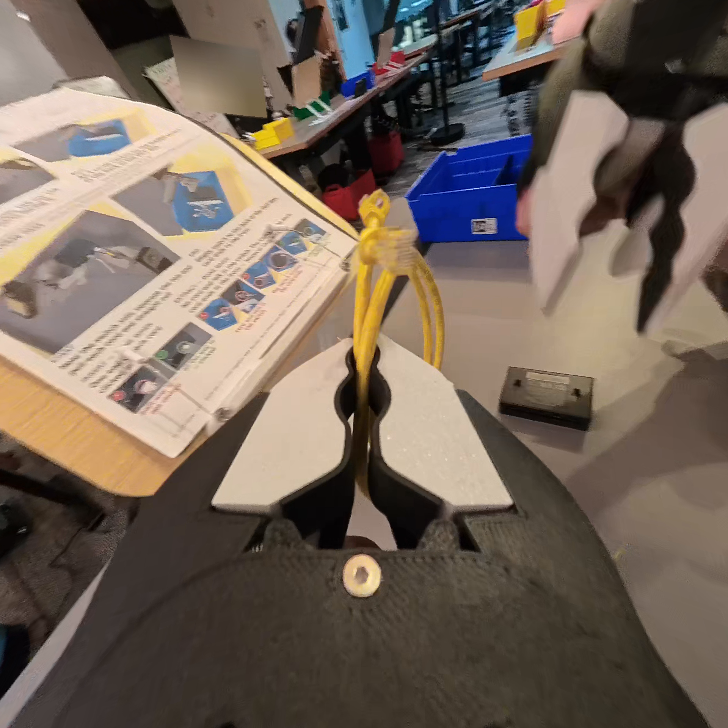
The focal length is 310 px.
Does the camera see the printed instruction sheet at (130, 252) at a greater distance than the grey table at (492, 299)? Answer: nope
